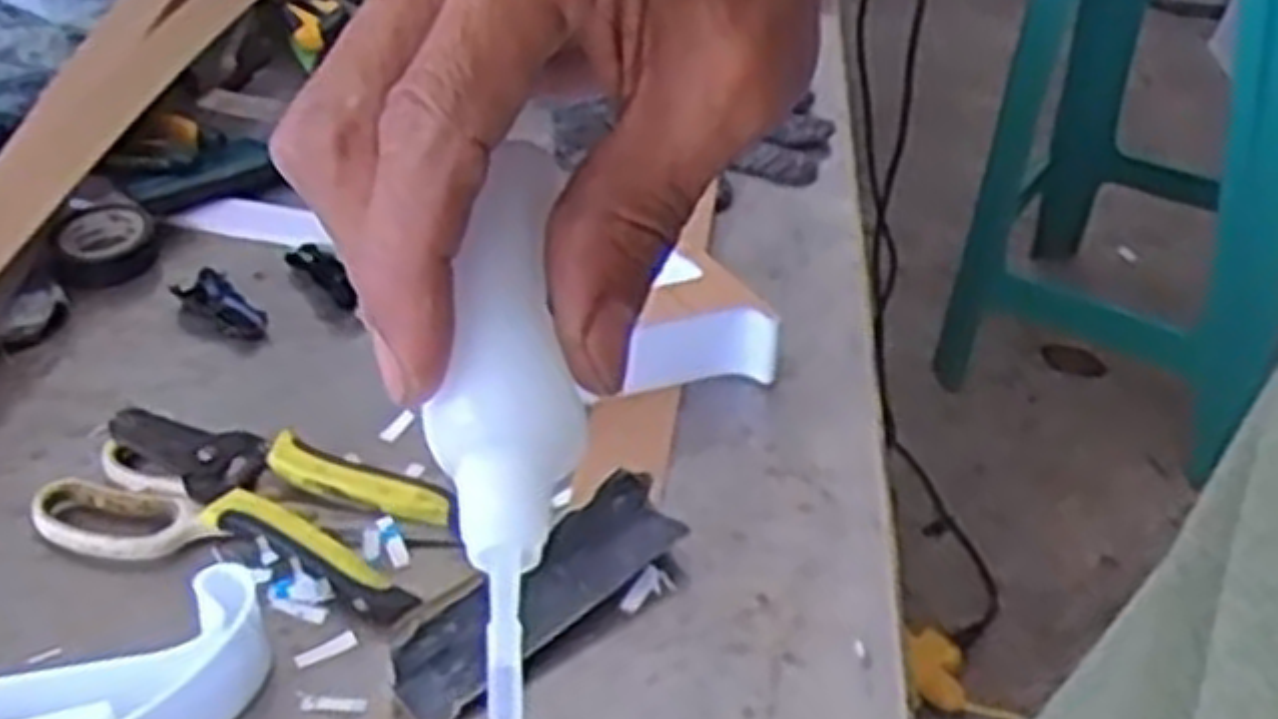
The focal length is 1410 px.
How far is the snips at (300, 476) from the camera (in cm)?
61.5
